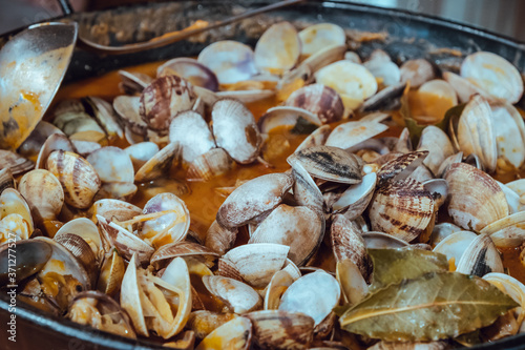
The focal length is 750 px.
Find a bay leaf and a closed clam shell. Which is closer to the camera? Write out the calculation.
Bay leaf: at (427, 308), depth ≈ 30.6 cm
Closed clam shell: at (253, 199), depth ≈ 35.6 cm
Compare the depths: 30.6 < 35.6
Closer to the camera: bay leaf
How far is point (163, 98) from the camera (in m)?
0.453
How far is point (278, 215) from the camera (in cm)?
34.9
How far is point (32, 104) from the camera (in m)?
0.435
